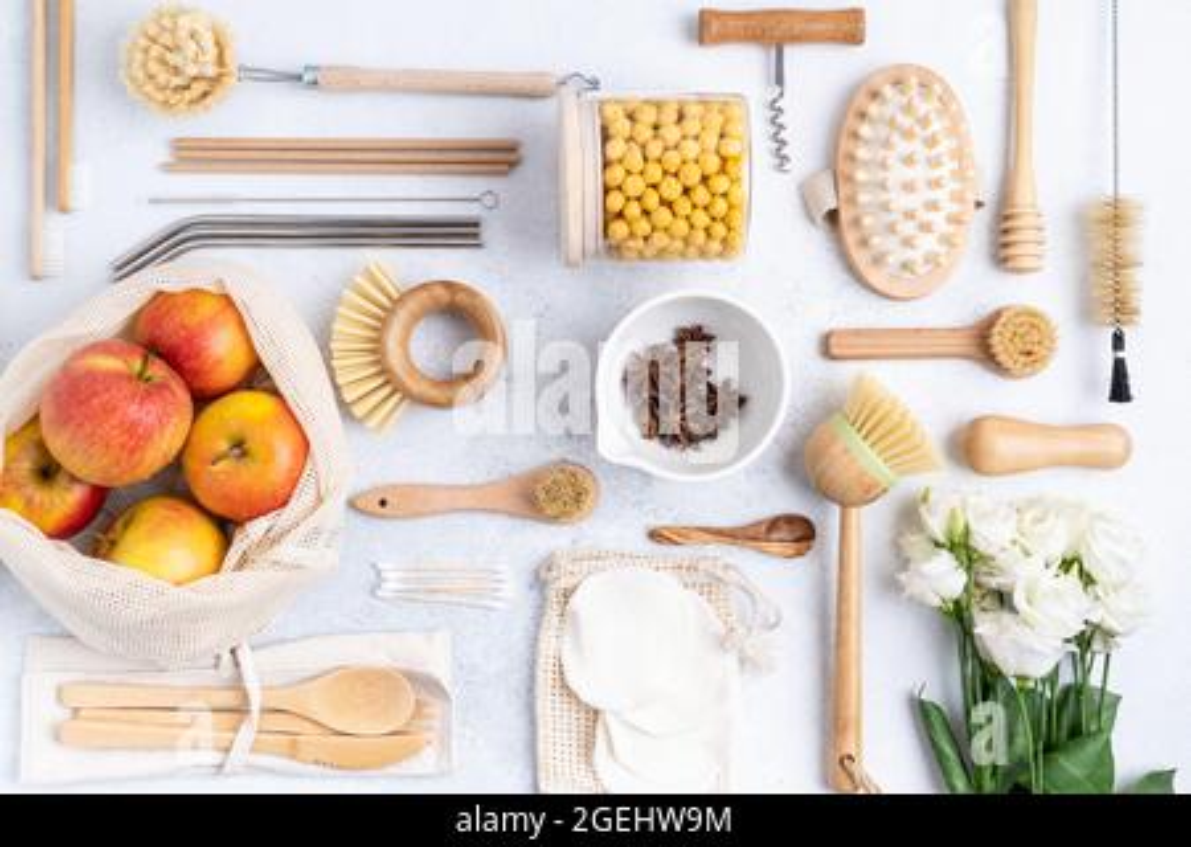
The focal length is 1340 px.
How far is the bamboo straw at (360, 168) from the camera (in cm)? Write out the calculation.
Opposite edges: (160, 166), (512, 170)
True size across the view ≈ 29.6 cm
Apparent size = √((512 − 160)² + (170 − 166)²) = 352 px
Distance = focal length × true size ÷ apparent size = 1340 × 29.6 ÷ 352 = 112.7 cm
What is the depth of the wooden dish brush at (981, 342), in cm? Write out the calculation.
Opposite edges: (820, 340), (1058, 340)
True size across the view ≈ 20.1 cm
Apparent size = 1058 − 820 = 238 px
Distance = focal length × true size ÷ apparent size = 1340 × 20.1 ÷ 238 = 113.2 cm
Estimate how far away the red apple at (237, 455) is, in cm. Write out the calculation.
Opposite edges: (244, 389), (244, 523)
True size across the view ≈ 10.2 cm
Apparent size = 523 − 389 = 134 px
Distance = focal length × true size ÷ apparent size = 1340 × 10.2 ÷ 134 = 102.0 cm
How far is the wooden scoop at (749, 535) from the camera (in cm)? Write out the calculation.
Opposite edges: (648, 535), (817, 535)
True size across the view ≈ 14.3 cm
Apparent size = 817 − 648 = 169 px
Distance = focal length × true size ÷ apparent size = 1340 × 14.3 ÷ 169 = 113.4 cm
